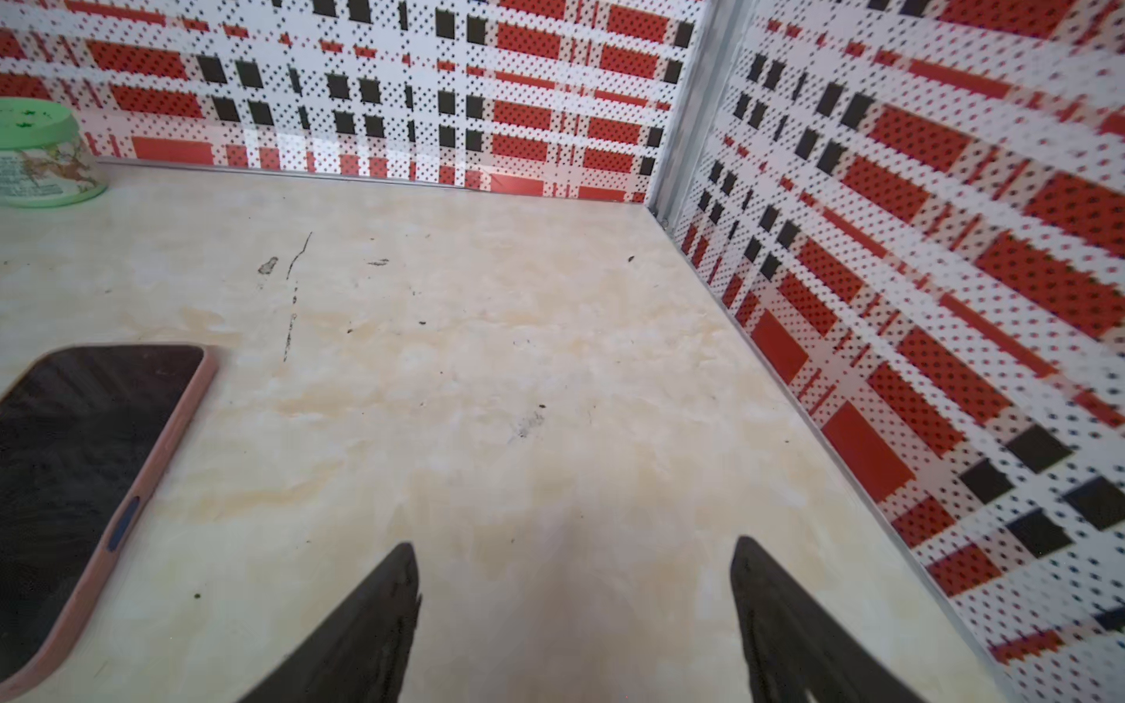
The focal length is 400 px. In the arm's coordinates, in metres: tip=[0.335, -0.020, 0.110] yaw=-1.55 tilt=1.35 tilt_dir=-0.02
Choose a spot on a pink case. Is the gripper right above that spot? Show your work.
Pink case: pixel (99, 562)
Spot straight below the gripper: (521, 682)
Error right in the image ~ -0.166 m
Error up in the image ~ 0.027 m
Image right, in the arm's axes = (cos(yaw), sin(yaw)) = (cos(-1.55), sin(-1.55)) = (0.021, -1.000)
Image up, in the arm's axes = (-sin(yaw), cos(yaw)) = (1.000, 0.021)
Move = error right * image right + error up * image up = -0.166 * (0.021, -1.000) + 0.027 * (1.000, 0.021) = (0.024, 0.167) m
New position = tip + move = (0.335, -0.020) + (0.024, 0.167) = (0.359, 0.147) m
Length of the move = sqrt(0.024**2 + 0.167**2) = 0.169 m
Lined up (within 0.02 m)? 0.169 >= 0.02, so no
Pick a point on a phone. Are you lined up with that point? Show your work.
Phone: pixel (126, 382)
Spot straight below the gripper: (521, 682)
Error right in the image ~ -0.220 m
Error up in the image ~ 0.110 m
Image right, in the arm's axes = (cos(yaw), sin(yaw)) = (cos(-1.55), sin(-1.55)) = (0.021, -1.000)
Image up, in the arm's axes = (-sin(yaw), cos(yaw)) = (1.000, 0.021)
Move = error right * image right + error up * image up = -0.220 * (0.021, -1.000) + 0.110 * (1.000, 0.021) = (0.105, 0.222) m
New position = tip + move = (0.335, -0.020) + (0.105, 0.222) = (0.440, 0.202) m
Length of the move = sqrt(0.105**2 + 0.222**2) = 0.246 m
Lined up (within 0.02 m)? 0.246 >= 0.02, so no
